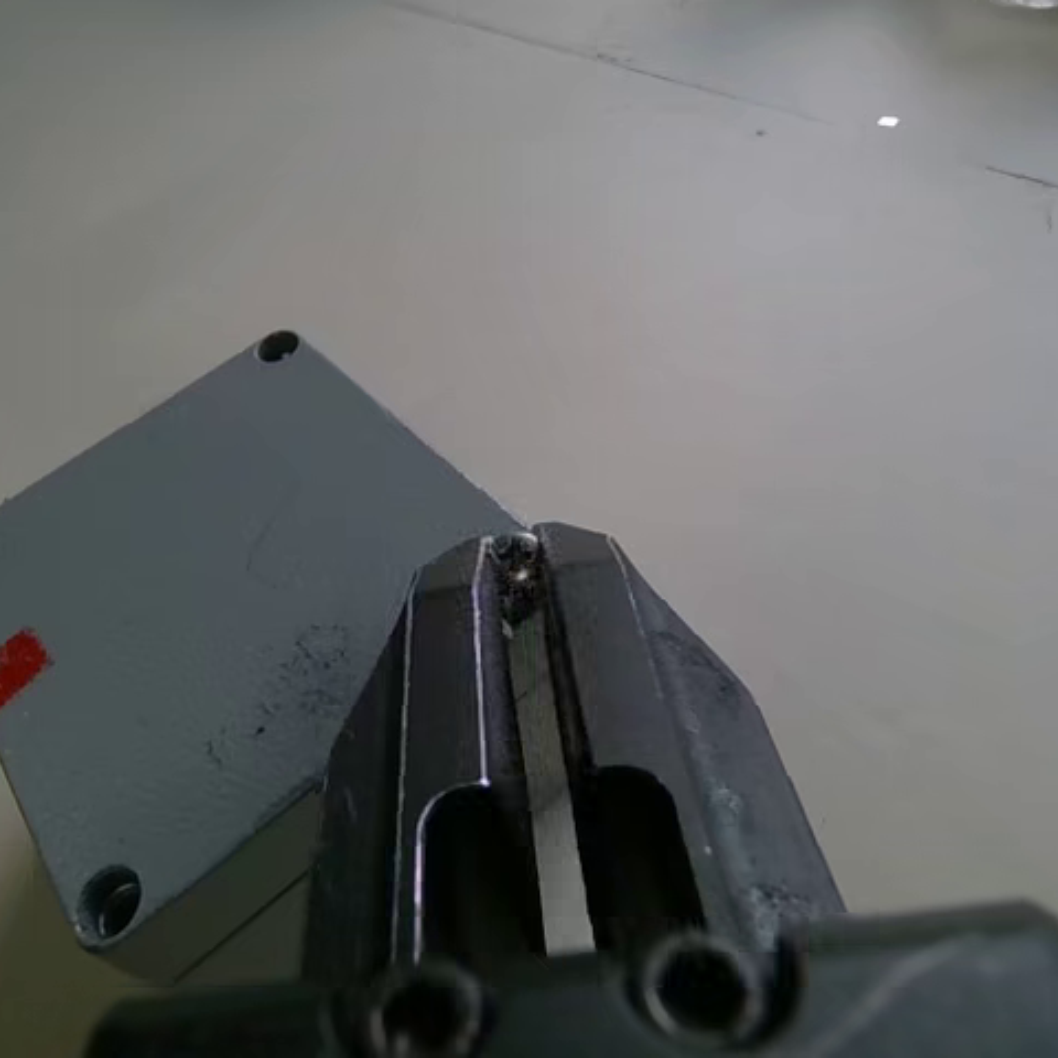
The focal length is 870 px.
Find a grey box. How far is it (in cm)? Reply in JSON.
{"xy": [170, 618], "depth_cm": 11.0}
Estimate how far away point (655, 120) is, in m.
0.255
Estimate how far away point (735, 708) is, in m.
0.068
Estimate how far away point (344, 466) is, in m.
0.123
